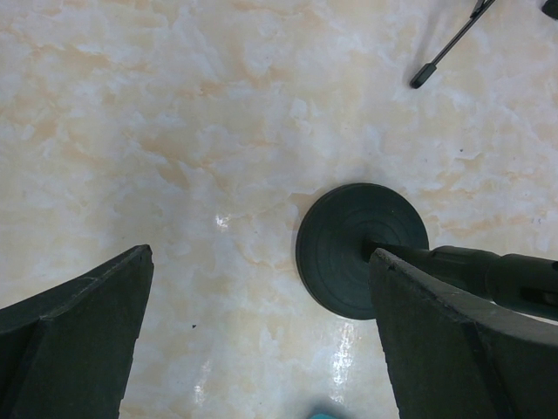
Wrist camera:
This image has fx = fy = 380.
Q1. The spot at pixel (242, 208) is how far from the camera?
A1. 11.7 in

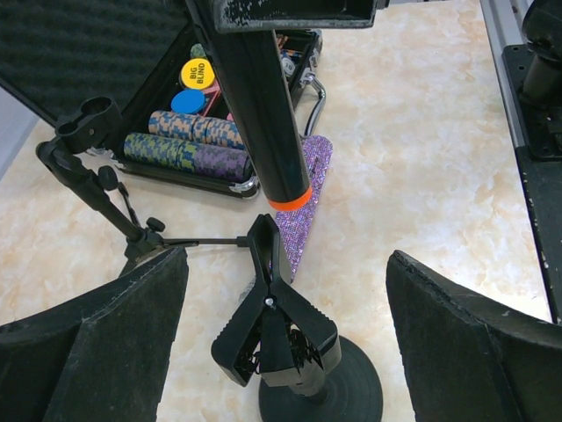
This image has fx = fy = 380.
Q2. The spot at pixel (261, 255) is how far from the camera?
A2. 6.9 in

